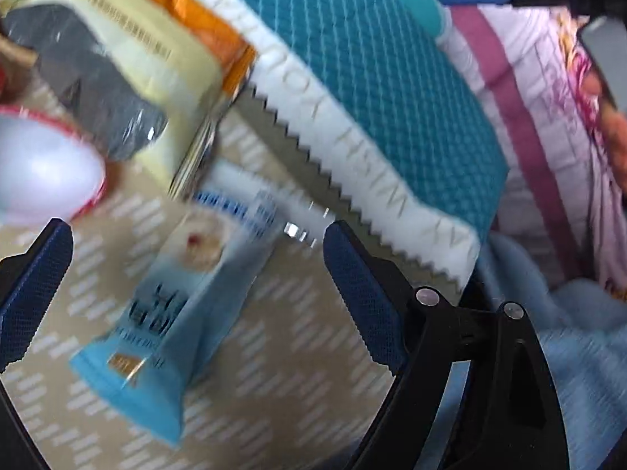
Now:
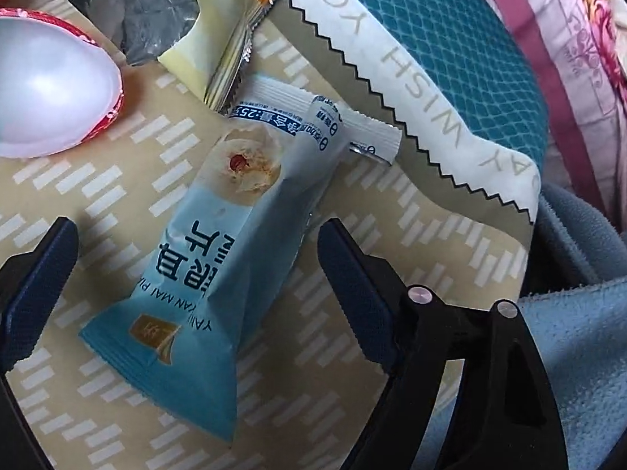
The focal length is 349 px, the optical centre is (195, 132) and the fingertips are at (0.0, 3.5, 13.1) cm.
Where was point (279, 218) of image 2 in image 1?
[222, 287]
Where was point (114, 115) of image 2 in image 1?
[98, 198]
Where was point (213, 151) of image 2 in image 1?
[175, 230]
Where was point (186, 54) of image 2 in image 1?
[156, 152]
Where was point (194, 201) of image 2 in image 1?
[158, 269]
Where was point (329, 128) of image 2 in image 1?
[266, 220]
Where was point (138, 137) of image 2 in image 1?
[117, 214]
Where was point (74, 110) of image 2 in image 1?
[66, 190]
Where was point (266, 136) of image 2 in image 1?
[217, 222]
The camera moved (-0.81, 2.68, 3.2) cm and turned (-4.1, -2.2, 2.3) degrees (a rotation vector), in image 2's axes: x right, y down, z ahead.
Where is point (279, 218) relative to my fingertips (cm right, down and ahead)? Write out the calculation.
Match in image 1: (222, 287)
Lens distortion: small
Without the rotation = (222, 287) rotated by (4.1, 2.2, -2.3) degrees = (240, 257)
Parallax in x = 240 − 279 = -39 px
Pixels from centre = 240 − 195 = 45 px
Depth = (focal length × move right − pixels from centre × move ahead) ÷ parallax = (349 × (-0.81) − 45 × 3.2) ÷ (-39) = (-282.69 − 144) ÷ (-39) = -426.69 ÷ (-39) = 10.9 cm
Right of the camera = (x − centre x) × depth ÷ focal length = (279 − 195) × 10.9 ÷ 349 = 2.6 cm
Down from the camera = (y − centre y) × depth ÷ focal length = (218 − 132) × 10.9 ÷ 349 = 2.7 cm
Offset = (right, down, depth) − fingertips = (2.6, 2.7, 10.9) − (0.0, 3.5, 13.1) = (2.6, -0.8, -2.2) cm
Would the fingertips close on that exact spot? maybe
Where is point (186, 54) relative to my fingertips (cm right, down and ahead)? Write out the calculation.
Match in image 1: (156, 152)
Lens distortion: small
Without the rotation = (156, 152) rotated by (4.1, 2.2, -2.3) degrees = (170, 128)
Parallax in y = 128 − 54 = 74 px
Pixels from centre = 128 − 132 = -4 px
Depth = (focal length × move down − pixels from centre × move ahead) ÷ parallax = (349 × 2.68 − (-4) × 3.2) ÷ 74 = (935.32 − (-12.8)) ÷ 74 = 948.12 ÷ 74 = 12.8 cm
Right of the camera = (x − centre x) × depth ÷ focal length = (186 − 195) × 12.8 ÷ 349 = -0.3 cm
Down from the camera = (y − centre y) × depth ÷ focal length = (54 − 132) × 12.8 ÷ 349 = -2.9 cm
Offset = (right, down, depth) − fingertips = (-0.3, -2.9, 12.8) − (0.0, 3.5, 13.1) = (-0.3, -6.4, -0.3) cm
Would the fingertips close on that exact spot? no
